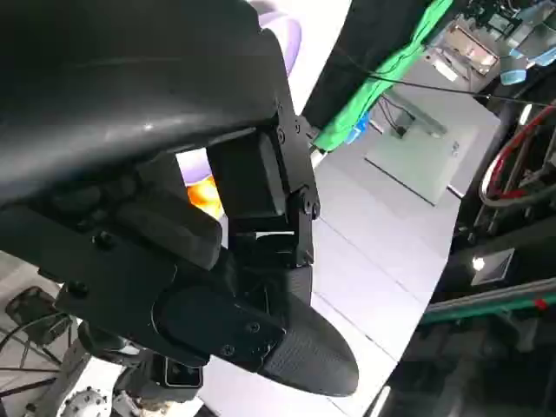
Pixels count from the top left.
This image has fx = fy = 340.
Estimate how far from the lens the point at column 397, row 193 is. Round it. 7 ft
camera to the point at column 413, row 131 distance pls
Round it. 5 ft
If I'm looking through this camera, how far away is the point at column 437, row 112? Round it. 5 ft
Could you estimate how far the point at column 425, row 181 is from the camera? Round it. 5 ft
